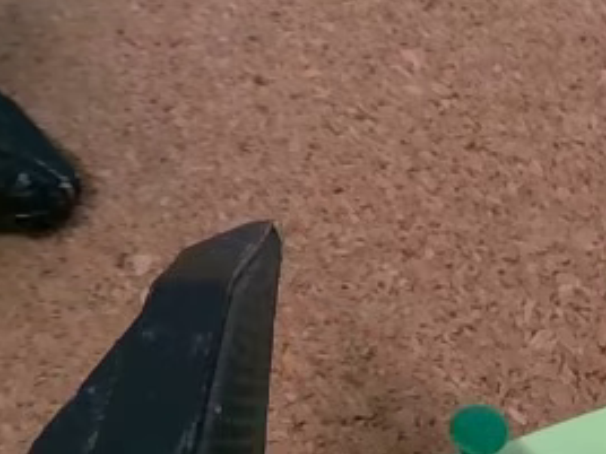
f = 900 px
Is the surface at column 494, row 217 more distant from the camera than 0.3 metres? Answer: no
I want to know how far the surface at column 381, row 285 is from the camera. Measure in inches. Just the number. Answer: 5.4
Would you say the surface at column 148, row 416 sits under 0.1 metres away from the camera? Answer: yes
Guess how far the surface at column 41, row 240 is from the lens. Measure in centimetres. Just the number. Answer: 15.9
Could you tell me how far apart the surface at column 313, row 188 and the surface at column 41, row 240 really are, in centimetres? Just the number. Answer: 4.9
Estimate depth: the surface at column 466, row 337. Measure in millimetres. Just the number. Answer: 127
